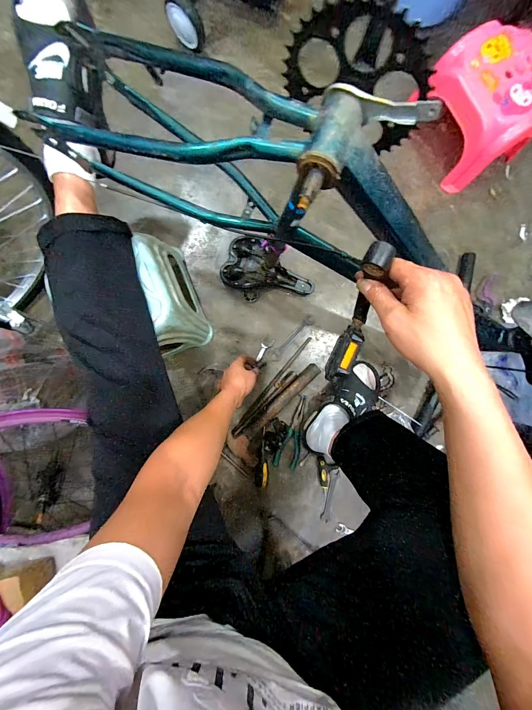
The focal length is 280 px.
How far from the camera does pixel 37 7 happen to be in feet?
1.337

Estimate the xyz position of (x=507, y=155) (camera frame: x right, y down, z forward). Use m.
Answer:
(0.663, -0.547, 0.782)

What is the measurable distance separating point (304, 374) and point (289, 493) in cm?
32.6

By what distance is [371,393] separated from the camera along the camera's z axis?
736 mm

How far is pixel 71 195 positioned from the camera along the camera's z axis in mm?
483

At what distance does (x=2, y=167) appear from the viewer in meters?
0.484

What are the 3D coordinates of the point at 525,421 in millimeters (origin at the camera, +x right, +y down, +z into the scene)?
(591, 152, 648)

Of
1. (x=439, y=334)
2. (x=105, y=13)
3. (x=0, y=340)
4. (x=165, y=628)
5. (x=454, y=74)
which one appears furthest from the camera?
(x=105, y=13)

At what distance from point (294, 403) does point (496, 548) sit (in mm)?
557

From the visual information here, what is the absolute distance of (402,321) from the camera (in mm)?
263

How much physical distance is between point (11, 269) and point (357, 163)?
2.952 ft

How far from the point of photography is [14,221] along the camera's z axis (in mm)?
727

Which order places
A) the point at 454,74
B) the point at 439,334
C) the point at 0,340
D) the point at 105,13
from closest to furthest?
the point at 439,334 < the point at 0,340 < the point at 454,74 < the point at 105,13

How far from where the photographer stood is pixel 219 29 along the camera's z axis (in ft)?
2.525

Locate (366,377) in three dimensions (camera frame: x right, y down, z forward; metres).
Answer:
(0.263, 0.057, 0.743)

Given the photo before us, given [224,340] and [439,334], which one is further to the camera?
[224,340]

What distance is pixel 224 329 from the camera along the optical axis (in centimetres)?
78.4

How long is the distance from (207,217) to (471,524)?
51.3cm

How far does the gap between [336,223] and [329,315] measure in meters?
0.253

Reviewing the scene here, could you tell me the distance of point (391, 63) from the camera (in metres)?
0.247

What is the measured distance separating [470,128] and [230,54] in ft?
2.221

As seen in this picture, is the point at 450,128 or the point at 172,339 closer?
the point at 172,339

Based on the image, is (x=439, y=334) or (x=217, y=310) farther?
(x=217, y=310)
